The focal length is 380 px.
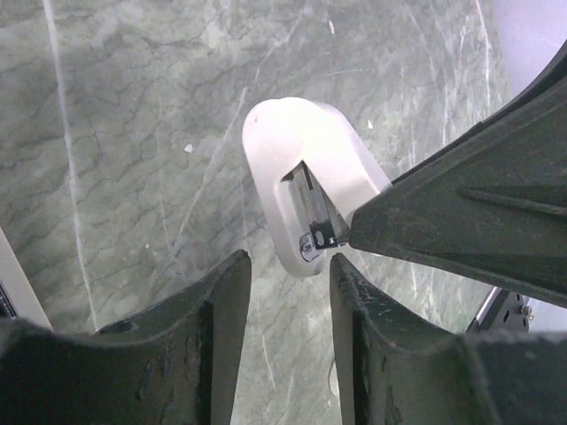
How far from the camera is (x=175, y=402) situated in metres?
0.066

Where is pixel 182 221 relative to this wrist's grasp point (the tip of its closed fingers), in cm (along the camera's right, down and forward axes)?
(-4.8, -1.4, 2.8)

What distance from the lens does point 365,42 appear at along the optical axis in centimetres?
26.1

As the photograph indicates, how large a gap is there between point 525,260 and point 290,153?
0.259 ft

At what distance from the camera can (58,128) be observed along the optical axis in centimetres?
14.8

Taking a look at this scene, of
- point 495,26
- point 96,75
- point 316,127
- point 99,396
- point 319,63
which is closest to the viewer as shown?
point 99,396

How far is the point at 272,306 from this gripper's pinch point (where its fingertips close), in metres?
0.067

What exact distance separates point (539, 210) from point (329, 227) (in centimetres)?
6.4

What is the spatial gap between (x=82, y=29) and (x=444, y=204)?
15.1cm

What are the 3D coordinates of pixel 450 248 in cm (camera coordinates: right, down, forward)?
(5.0, 1.1, 11.1)

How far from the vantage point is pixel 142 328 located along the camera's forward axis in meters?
0.076

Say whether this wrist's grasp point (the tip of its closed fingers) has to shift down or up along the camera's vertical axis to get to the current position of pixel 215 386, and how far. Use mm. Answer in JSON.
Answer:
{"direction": "down", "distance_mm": 24}

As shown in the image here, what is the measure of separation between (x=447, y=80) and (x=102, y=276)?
1.028 feet

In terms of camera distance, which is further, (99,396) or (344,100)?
(344,100)

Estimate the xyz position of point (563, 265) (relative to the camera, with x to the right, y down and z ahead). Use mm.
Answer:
(78, 15, 101)

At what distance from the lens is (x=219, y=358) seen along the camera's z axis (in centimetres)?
9.6

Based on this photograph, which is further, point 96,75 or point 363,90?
point 363,90

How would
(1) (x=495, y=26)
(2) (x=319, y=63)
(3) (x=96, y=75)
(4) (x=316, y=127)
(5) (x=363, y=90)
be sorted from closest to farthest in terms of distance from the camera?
(4) (x=316, y=127) → (3) (x=96, y=75) → (2) (x=319, y=63) → (5) (x=363, y=90) → (1) (x=495, y=26)

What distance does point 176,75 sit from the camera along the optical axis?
0.178 meters

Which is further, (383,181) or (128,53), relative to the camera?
(128,53)

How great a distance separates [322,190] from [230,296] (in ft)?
0.155

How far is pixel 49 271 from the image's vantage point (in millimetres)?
146

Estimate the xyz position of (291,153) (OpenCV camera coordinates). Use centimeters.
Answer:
(0.3, -2.0, 13.0)

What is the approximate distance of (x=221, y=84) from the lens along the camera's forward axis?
0.192 m

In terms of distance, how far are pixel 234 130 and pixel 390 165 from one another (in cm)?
12.9

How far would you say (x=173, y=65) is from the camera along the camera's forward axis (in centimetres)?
17.7

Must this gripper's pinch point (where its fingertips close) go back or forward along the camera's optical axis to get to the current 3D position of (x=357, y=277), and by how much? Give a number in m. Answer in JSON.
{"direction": "back", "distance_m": 0.038}
